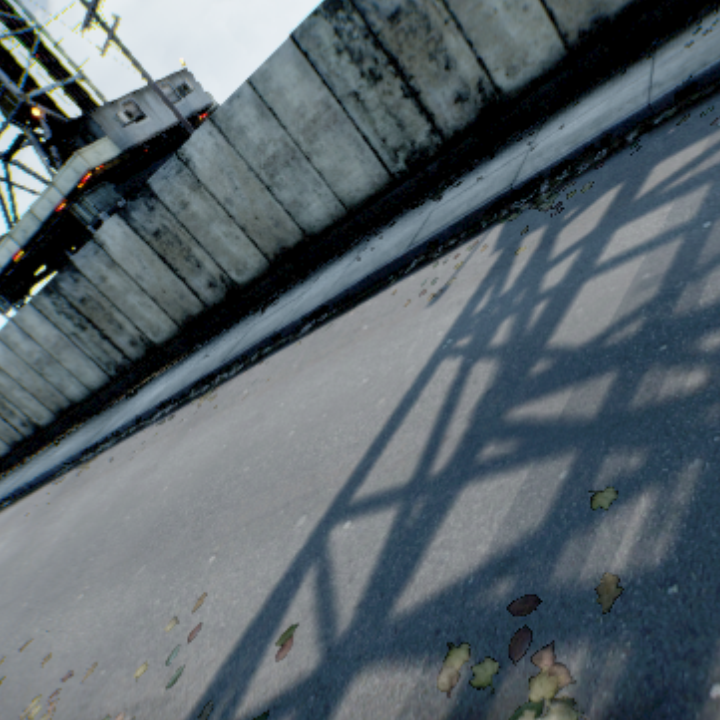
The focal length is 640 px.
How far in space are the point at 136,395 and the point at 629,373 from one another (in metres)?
15.5

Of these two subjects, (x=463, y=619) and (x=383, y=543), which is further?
(x=383, y=543)

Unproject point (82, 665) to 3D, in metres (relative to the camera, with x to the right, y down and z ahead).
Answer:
(-2.43, 2.73, 5.77)

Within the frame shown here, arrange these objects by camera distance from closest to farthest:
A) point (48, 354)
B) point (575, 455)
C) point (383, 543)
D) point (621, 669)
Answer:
point (621, 669)
point (575, 455)
point (383, 543)
point (48, 354)

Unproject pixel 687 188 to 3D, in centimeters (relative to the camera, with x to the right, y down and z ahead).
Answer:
(271, -140, 511)

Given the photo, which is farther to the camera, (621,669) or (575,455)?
(575,455)

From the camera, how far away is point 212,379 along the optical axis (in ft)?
41.3

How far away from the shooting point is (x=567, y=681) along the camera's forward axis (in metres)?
2.32

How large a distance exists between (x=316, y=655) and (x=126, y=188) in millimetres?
28530

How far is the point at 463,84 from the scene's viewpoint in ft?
34.8

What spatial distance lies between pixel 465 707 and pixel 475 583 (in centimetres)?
66

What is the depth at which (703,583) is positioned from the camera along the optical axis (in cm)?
225

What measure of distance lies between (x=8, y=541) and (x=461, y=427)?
41.3 feet

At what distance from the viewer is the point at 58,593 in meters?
8.13

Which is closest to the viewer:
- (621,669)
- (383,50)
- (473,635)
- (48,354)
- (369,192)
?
(621,669)

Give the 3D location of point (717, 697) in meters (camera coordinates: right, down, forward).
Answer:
(1.16, 1.10, 1.90)

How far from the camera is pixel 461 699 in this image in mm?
2608

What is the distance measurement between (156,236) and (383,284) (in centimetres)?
752

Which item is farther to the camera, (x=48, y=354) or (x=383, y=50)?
(x=48, y=354)

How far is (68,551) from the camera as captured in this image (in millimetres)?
9529

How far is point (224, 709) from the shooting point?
148 inches

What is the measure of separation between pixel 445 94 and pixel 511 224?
421 cm

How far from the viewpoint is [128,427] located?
14.6 meters
